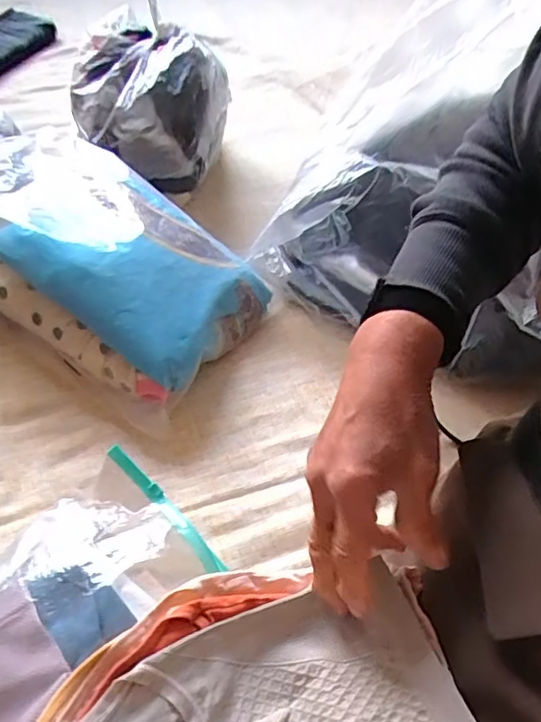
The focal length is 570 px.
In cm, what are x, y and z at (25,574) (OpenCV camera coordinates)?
(-17.7, 15.4, 39.0)

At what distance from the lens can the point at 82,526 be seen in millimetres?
424

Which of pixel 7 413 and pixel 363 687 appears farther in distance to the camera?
pixel 7 413

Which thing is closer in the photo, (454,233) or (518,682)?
(518,682)

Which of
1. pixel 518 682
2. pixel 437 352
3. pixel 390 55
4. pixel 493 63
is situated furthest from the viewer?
pixel 390 55

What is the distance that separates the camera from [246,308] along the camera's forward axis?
61.0cm

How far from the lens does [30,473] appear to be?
1.613 feet

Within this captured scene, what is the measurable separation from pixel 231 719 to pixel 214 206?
0.603 meters

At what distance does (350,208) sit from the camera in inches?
22.01

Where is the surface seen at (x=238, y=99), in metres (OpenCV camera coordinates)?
(-0.049, -0.380, 0.880)

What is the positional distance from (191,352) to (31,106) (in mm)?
543

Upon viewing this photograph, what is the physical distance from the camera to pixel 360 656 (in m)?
0.355

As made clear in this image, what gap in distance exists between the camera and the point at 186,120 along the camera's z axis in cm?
70.2

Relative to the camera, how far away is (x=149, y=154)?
0.689 m

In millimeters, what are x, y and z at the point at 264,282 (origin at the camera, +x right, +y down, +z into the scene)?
(-8, -84, 634)

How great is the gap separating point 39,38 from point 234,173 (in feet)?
1.478

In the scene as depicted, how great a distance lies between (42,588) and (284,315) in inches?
15.41

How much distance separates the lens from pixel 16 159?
65.1cm

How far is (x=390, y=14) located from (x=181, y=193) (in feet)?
2.521

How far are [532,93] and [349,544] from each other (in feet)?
0.915

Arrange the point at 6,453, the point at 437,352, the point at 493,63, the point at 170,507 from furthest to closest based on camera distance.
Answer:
1. the point at 493,63
2. the point at 6,453
3. the point at 170,507
4. the point at 437,352

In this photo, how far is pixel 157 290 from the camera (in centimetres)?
54.0
